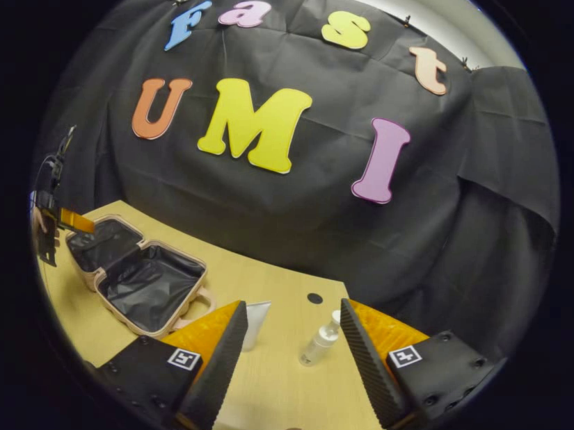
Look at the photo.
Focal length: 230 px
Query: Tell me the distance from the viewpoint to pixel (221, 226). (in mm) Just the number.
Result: 811
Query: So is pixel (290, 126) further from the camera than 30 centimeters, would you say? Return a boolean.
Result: true
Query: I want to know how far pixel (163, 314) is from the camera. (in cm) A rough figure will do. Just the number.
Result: 41
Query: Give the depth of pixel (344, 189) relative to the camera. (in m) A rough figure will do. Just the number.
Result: 0.73
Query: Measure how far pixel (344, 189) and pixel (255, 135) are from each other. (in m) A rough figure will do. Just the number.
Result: 0.37
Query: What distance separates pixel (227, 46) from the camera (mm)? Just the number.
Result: 624
